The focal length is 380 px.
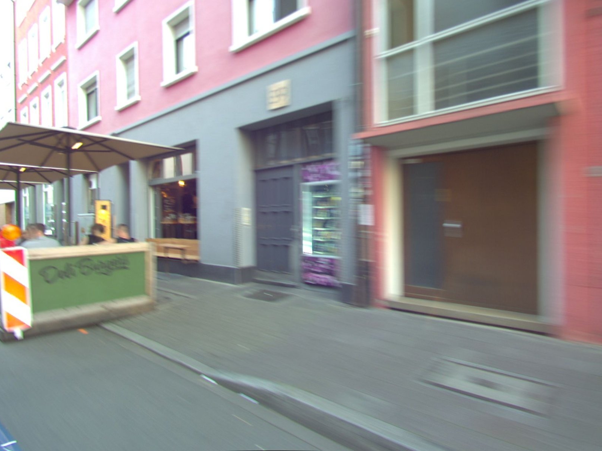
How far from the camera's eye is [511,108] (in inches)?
157

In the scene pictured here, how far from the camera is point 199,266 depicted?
27.8 feet

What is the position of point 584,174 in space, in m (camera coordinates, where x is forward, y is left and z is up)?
(4.07, -2.91, 0.51)

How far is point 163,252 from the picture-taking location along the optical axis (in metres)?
10.1

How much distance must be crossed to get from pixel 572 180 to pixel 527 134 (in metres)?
0.70

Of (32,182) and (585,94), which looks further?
(32,182)

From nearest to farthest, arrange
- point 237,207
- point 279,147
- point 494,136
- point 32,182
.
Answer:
point 494,136
point 237,207
point 279,147
point 32,182

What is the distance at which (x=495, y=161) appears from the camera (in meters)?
4.79

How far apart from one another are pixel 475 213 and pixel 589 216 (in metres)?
1.17

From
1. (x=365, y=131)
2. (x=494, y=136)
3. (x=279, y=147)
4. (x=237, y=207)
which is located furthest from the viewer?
(x=279, y=147)

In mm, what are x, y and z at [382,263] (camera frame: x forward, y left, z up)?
(5463, -1163, -524)

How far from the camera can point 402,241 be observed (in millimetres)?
5624

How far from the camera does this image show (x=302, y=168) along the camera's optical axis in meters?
7.12

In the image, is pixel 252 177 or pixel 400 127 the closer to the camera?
pixel 400 127

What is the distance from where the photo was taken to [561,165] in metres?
4.22

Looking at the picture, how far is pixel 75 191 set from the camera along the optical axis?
13.7 m

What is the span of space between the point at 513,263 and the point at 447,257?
771 mm

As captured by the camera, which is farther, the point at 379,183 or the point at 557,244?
the point at 379,183

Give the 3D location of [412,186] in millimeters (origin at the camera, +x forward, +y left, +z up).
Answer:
(5562, -1600, 551)

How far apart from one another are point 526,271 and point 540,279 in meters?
0.16

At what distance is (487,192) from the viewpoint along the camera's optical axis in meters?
4.90

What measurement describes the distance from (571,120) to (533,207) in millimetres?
1031

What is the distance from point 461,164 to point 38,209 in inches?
729
